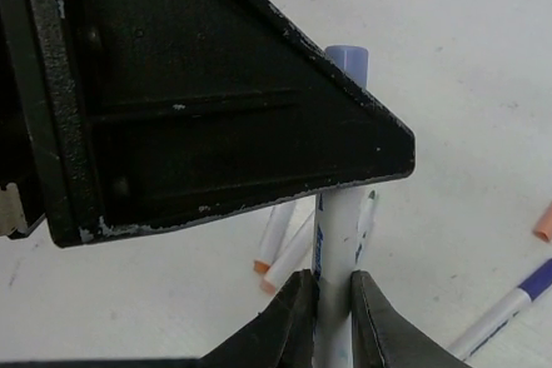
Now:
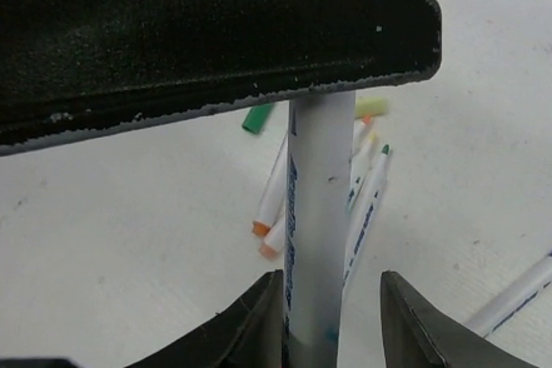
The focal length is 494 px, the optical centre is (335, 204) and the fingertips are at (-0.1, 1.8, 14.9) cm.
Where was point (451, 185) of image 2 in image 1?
[430, 226]
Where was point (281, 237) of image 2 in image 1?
[280, 274]
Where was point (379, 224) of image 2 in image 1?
[367, 261]
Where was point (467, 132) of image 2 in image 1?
[443, 178]
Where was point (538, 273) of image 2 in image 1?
[508, 303]
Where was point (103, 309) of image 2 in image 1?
[115, 343]
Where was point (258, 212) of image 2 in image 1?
[259, 252]
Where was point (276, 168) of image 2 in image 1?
[274, 213]
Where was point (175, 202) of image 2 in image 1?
[183, 243]
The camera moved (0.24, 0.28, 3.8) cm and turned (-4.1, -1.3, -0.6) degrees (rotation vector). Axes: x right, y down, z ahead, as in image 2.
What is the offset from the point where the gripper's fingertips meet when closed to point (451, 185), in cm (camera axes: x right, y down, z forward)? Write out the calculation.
Same point in image 1: (430, 226)
Lens distortion: small
With the camera's turn undone = (430, 226) rotated by (4.1, 1.3, 0.6) degrees = (442, 192)
Disparity in x = 442 − 451 = -9 px, too small to triangulate
Estimated depth ≈ 30.3 cm
Right of the camera = (x − centre x) × depth / focal length = (451 − 335) × 30.3 / 494 = 7.1 cm
Down from the camera = (y − centre y) × depth / focal length = (185 − 204) × 30.3 / 494 = -1.2 cm
Offset = (right, down, depth) − fingertips = (7.1, -1.2, 30.3) − (-0.1, 1.8, 14.9) = (7.2, -3.0, 15.4) cm
Would the fingertips close on that exact spot? no
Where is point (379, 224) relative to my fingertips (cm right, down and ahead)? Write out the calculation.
Same point in image 1: (367, 261)
Lens distortion: small
With the camera's turn undone = (367, 261) rotated by (4.1, 1.3, 0.6) degrees = (378, 226)
Disparity in y = 226 − 224 = 2 px, too small to triangulate
Estimated depth ≈ 30.5 cm
Right of the camera = (x − centre x) × depth / focal length = (379 − 335) × 30.5 / 494 = 2.7 cm
Down from the camera = (y − centre y) × depth / focal length = (224 − 204) × 30.5 / 494 = 1.2 cm
Offset = (right, down, depth) − fingertips = (2.7, 1.2, 30.5) − (-0.1, 1.8, 14.9) = (2.8, -0.6, 15.6) cm
Would the fingertips close on that exact spot? no
